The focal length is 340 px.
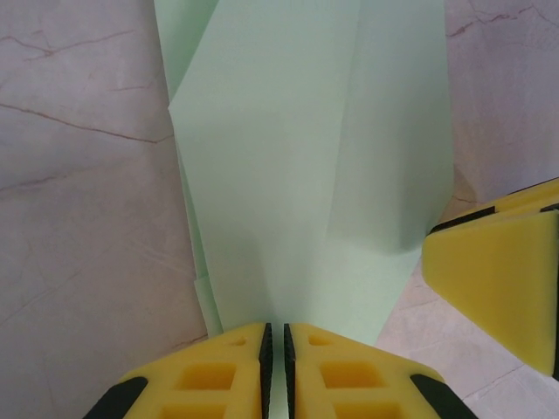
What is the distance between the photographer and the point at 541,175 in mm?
150

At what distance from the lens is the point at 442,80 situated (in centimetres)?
11.6

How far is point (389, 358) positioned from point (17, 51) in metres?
0.09

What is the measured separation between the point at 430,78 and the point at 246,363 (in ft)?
0.34

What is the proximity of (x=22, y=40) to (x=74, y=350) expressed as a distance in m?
0.06

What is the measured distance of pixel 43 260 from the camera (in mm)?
70

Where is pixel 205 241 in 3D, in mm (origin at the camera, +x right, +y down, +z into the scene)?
(-17, 8, 84)

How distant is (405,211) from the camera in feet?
0.37

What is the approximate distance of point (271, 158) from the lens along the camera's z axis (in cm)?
8.9

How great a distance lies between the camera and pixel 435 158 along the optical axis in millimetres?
118

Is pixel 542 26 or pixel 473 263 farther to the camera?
pixel 542 26

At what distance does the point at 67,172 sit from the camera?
0.07 metres

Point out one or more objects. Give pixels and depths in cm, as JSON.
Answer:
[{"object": "paper", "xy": [306, 175], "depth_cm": 9.4}]

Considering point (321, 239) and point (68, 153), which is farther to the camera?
point (321, 239)

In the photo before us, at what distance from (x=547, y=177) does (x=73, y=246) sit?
0.18 m

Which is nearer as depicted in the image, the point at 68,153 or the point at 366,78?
the point at 68,153

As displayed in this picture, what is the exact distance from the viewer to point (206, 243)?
0.08 m

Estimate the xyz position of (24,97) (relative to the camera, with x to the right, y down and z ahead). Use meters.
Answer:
(-0.049, -0.022, 0.066)
